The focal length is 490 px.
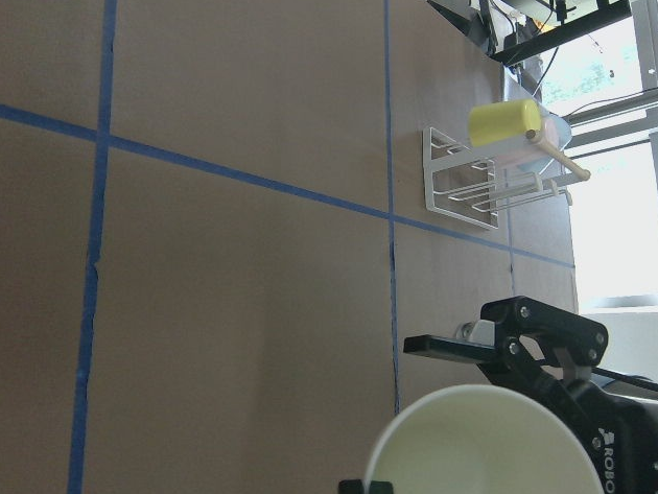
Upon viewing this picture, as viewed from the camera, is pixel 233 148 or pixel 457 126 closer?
pixel 233 148

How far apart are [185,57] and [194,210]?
147 millimetres

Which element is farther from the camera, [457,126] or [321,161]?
[457,126]

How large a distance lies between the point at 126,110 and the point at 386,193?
0.37 meters

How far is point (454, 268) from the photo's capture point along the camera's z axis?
0.79 meters

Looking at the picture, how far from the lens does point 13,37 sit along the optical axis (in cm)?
35.5

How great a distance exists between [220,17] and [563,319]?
43.6 cm

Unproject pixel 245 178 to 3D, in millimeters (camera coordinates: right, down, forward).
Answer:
(-85, -70, 497)

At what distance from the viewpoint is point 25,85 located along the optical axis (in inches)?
14.05

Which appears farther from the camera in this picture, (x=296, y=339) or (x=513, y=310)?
(x=296, y=339)

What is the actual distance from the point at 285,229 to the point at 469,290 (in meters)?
0.41

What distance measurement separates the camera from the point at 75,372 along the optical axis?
35.7cm

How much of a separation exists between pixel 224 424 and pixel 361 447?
20.3 cm

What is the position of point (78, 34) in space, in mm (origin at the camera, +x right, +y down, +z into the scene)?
(-201, -170, 390)

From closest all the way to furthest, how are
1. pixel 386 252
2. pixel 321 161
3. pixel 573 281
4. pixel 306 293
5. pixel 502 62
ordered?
pixel 306 293, pixel 321 161, pixel 386 252, pixel 502 62, pixel 573 281

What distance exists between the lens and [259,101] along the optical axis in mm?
523

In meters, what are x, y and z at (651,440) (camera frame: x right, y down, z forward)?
(0.154, 0.092, 0.229)

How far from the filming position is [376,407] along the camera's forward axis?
60.3 centimetres

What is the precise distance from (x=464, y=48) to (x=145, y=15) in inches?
26.14

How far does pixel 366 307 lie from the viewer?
612mm

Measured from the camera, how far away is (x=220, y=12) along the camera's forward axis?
0.50 metres

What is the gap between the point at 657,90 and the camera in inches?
44.92

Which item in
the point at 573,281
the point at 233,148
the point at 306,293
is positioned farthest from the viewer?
the point at 573,281
